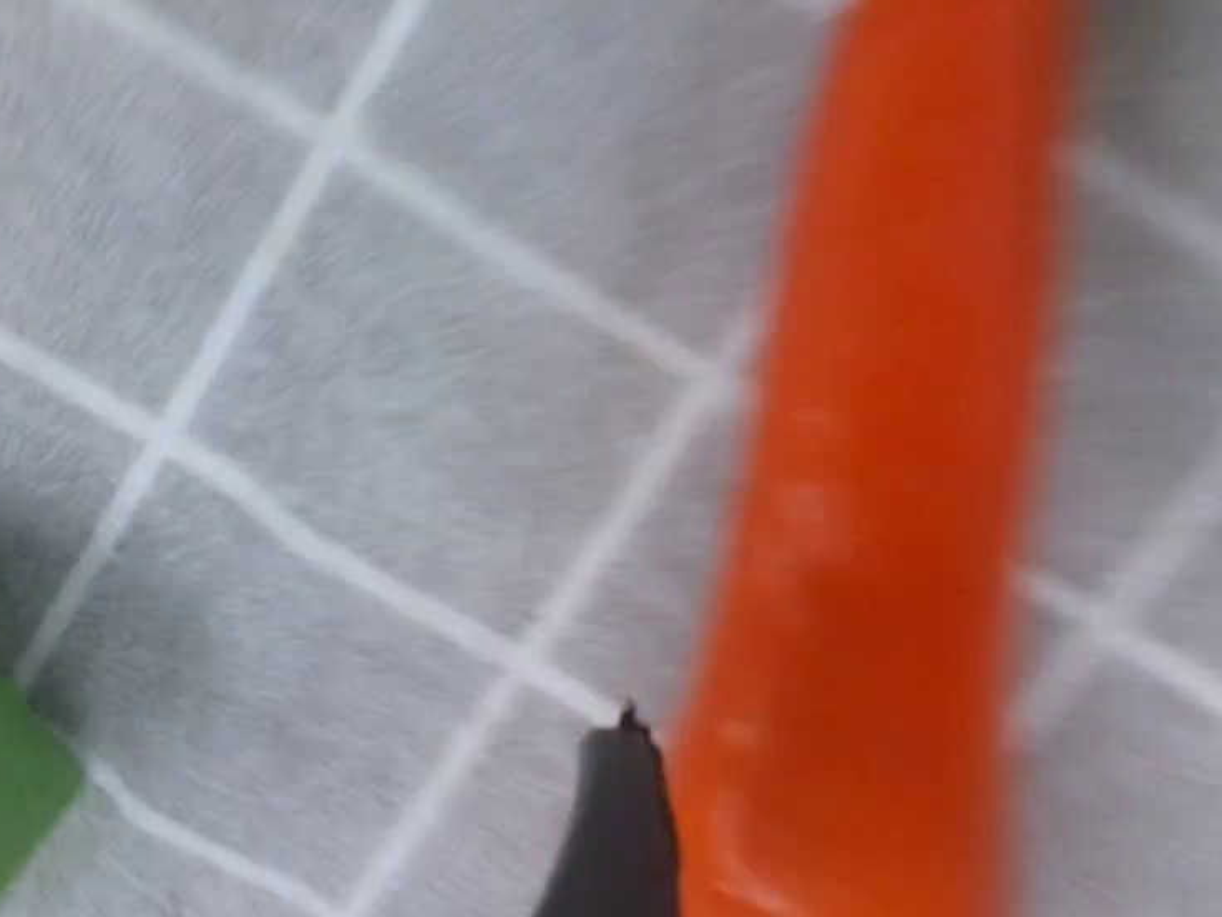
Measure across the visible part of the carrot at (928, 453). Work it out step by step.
Physical size ≈ 2.9 cm
Opposite edges: (747, 440), (1033, 461)
Apparent size = sqrt((1033 - 747)^2 + (461 - 440)^2) = 287 px
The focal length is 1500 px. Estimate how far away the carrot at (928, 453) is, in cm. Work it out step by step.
Depth = focal length * physical size / apparent size = 1500 * 2.9 / 287 = 15.2 cm
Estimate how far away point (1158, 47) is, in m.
0.163
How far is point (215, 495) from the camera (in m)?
0.183
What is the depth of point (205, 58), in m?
0.175
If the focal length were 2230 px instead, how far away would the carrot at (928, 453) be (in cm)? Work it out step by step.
Depth = focal length * physical size / apparent size = 2230 * 2.9 / 287 = 22.5 cm
